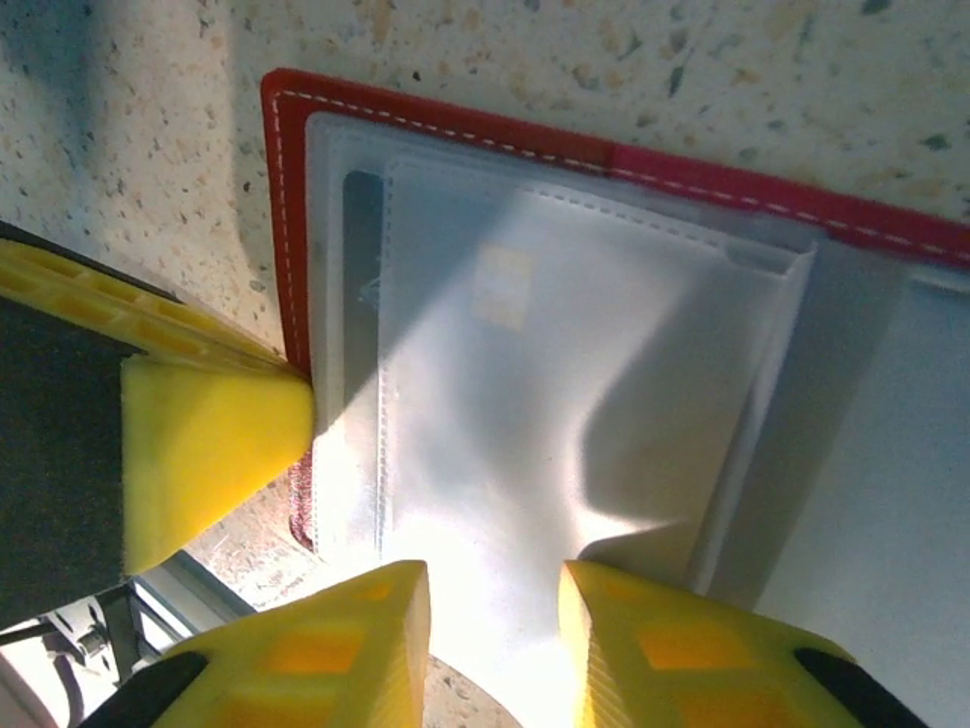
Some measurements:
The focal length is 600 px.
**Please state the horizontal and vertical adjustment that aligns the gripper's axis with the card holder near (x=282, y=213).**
Left by 39 millimeters, up by 50 millimeters.

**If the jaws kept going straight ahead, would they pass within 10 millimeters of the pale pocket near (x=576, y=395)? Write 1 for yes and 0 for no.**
0

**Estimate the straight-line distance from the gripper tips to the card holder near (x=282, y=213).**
76 millimeters.

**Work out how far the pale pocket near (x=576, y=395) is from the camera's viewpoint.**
86 millimeters.

